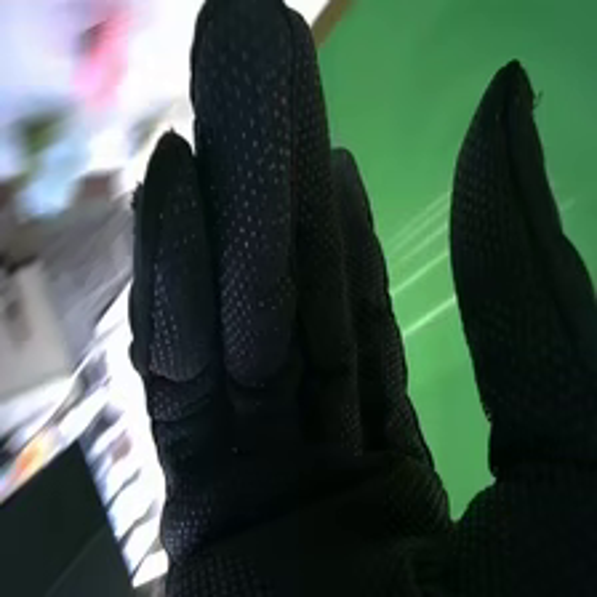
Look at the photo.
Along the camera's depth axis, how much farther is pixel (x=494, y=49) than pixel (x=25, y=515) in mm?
290 millimetres
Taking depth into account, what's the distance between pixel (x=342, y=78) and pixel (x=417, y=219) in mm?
438 millimetres
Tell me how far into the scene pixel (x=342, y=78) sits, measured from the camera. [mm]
1220 millimetres
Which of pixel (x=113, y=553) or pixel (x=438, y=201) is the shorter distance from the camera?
Pixel (x=113, y=553)
